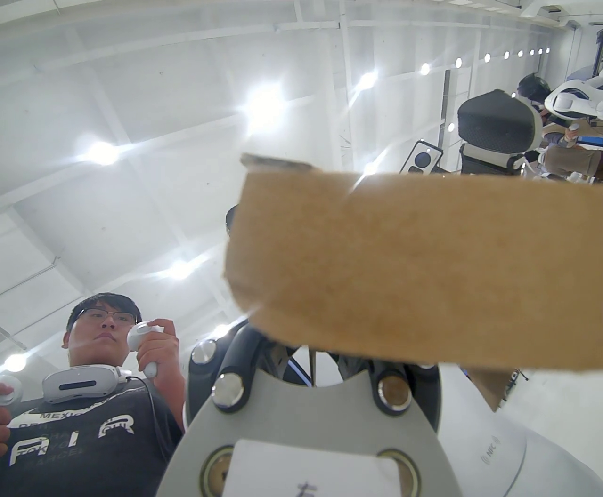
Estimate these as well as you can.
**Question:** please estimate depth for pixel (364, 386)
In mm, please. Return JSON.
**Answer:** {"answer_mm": 63}

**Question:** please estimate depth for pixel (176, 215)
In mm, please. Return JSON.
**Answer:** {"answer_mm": 3985}

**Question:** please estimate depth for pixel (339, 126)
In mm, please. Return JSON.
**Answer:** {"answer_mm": 4510}

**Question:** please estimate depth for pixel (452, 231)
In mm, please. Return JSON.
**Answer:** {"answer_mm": 63}

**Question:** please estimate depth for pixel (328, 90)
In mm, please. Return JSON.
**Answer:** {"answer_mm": 4126}

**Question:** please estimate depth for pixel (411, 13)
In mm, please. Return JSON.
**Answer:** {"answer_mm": 4159}

